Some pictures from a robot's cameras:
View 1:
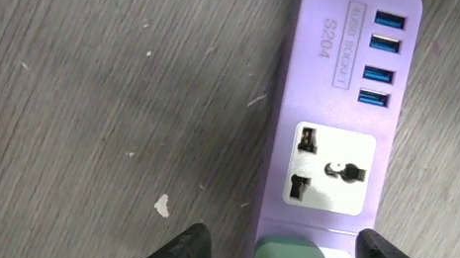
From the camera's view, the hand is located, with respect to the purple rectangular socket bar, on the left.
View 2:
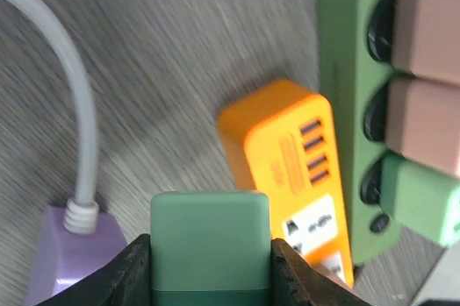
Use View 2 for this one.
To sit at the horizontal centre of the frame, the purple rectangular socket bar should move right.
